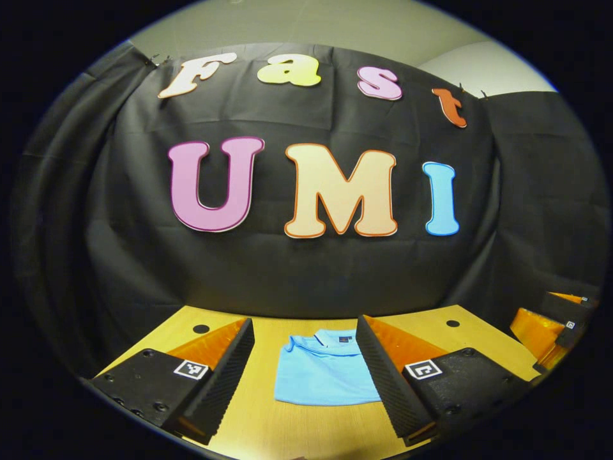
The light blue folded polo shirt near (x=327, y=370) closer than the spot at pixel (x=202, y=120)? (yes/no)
Yes.

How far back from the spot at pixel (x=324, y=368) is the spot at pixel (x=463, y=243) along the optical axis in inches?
9.9 inches.

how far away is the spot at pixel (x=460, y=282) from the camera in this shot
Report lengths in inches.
25.1 inches.

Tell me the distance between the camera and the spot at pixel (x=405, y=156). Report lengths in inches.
22.2 inches.

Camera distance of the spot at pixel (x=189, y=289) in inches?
22.3 inches.

